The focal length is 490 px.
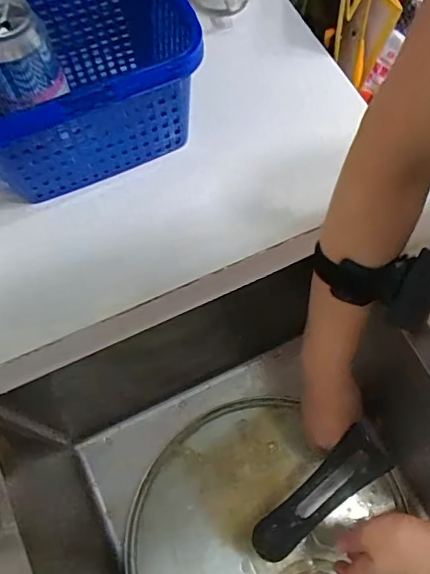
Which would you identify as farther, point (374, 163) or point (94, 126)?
point (94, 126)

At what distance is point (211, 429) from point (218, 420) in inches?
0.54

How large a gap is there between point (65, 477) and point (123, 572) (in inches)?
4.73

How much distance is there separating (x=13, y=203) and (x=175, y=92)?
0.615 ft

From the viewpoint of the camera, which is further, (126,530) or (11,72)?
(126,530)

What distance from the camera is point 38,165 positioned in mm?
457

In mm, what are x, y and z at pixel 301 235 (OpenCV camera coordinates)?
(86, -47, 473)

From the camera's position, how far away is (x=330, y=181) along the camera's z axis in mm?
488

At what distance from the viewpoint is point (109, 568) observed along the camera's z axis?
1.653 ft

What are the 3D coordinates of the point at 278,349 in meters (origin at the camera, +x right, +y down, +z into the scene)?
(0.084, 0.082, 0.612)

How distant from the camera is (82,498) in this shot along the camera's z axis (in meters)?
0.545

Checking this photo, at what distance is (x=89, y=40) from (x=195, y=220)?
0.205 metres

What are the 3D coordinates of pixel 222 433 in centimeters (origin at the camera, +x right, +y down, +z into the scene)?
(1.2, 17.8, 57.4)

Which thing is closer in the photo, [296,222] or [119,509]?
[296,222]

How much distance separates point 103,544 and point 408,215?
1.509 feet

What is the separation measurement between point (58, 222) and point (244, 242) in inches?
6.92

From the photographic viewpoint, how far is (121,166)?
1.668ft

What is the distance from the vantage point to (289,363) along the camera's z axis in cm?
60.4

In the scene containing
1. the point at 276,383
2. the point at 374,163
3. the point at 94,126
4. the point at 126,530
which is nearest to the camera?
the point at 374,163

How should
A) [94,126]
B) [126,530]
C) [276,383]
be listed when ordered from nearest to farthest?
[94,126] < [126,530] < [276,383]

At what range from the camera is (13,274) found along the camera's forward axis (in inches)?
19.01

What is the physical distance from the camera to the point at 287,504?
1.532ft

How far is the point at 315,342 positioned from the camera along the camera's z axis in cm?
45.0
